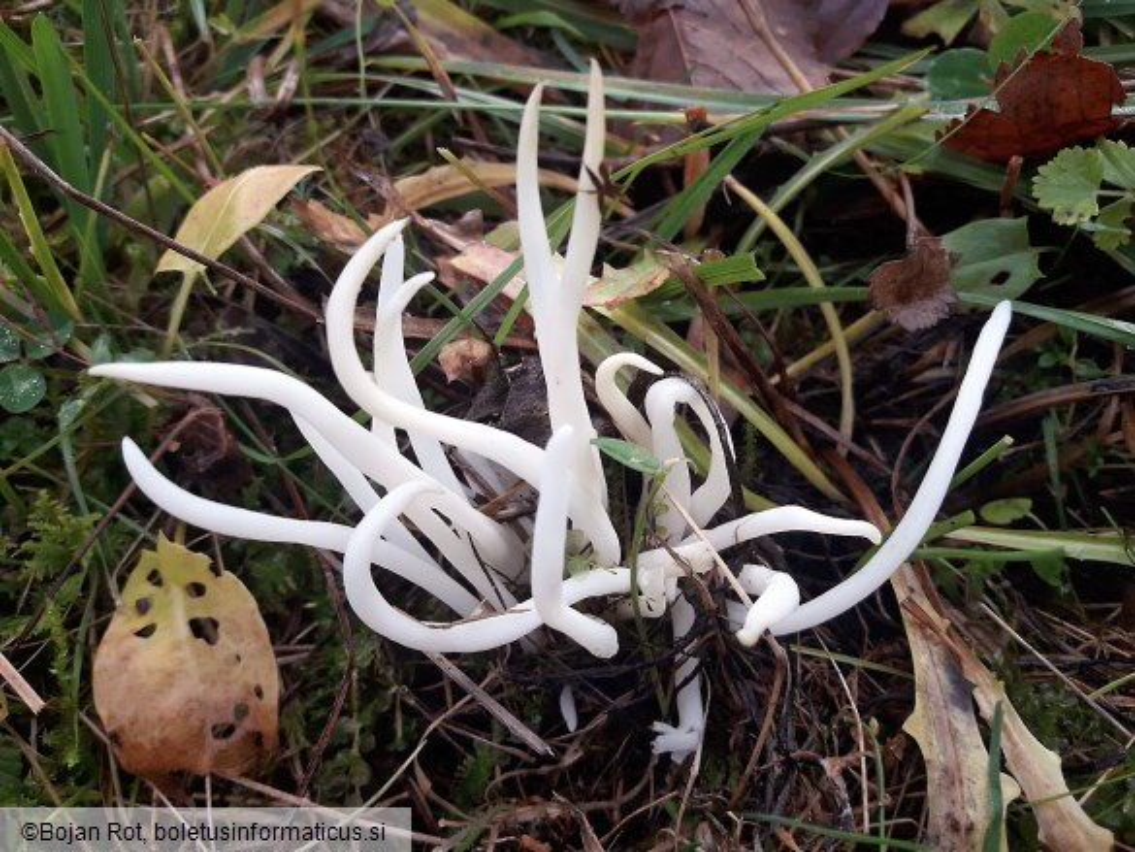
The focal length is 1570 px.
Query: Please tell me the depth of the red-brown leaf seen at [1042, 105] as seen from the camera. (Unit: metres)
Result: 0.248 m.
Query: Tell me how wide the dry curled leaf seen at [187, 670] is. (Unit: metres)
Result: 0.027 m.
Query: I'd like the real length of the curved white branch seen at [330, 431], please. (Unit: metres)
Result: 0.058 m.
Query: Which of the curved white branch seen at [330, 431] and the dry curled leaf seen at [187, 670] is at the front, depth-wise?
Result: The curved white branch.
